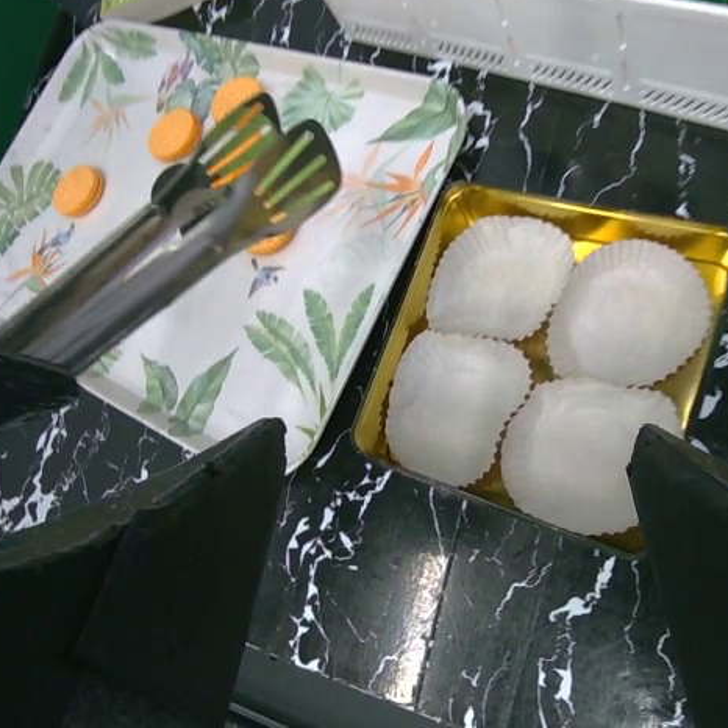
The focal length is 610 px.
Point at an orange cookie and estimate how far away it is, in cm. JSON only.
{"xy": [82, 185], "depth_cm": 52.2}
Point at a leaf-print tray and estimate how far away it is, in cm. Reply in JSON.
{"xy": [266, 338], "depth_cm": 43.3}
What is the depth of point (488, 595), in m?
0.34
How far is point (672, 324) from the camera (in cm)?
33.8
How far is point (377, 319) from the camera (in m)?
0.41
